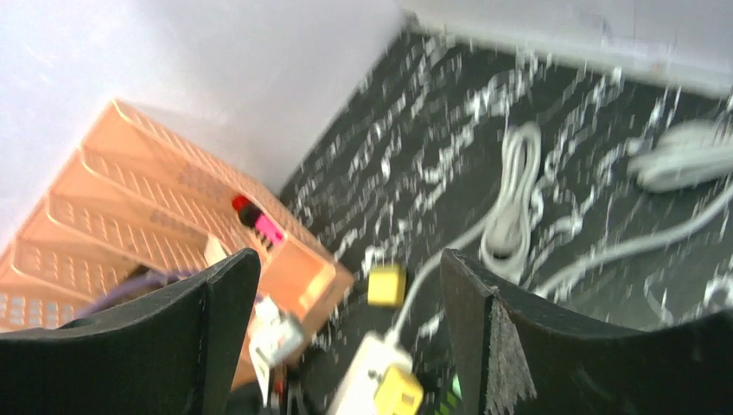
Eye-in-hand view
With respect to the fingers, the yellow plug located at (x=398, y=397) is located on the right.
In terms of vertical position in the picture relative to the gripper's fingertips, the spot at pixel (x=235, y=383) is further down.
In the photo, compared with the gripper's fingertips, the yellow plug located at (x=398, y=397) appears lower.
